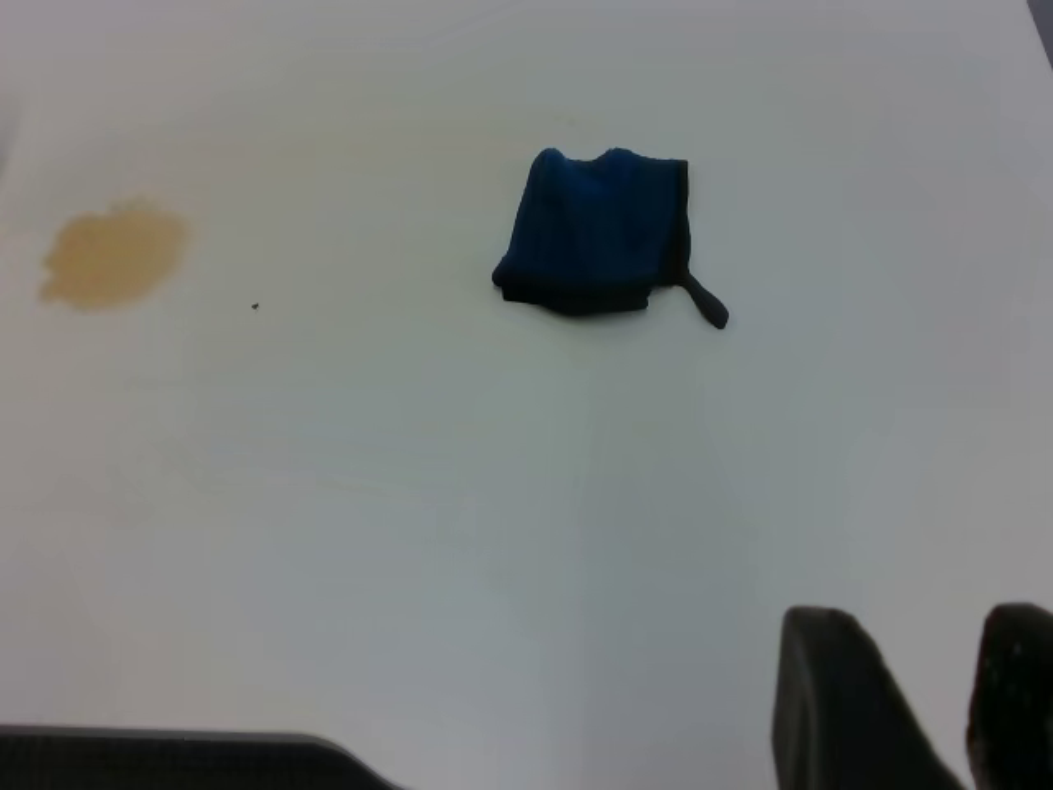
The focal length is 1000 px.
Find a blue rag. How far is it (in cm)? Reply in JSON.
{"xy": [594, 252], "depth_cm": 59.0}
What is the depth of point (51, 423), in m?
0.546
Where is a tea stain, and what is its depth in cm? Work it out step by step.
Pixel: (112, 254)
Edge pixels: (43, 278), (188, 231)
Apparent size = sqrt((188 - 43)^2 + (278 - 231)^2) = 152 px
Actual size ≈ 8.8 cm
Distance from the camera = focal length * actual size / apparent size = 1000 * 8.8 / 152 = 57.9 cm
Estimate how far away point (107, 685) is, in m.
0.470
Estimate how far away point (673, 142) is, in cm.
65.9
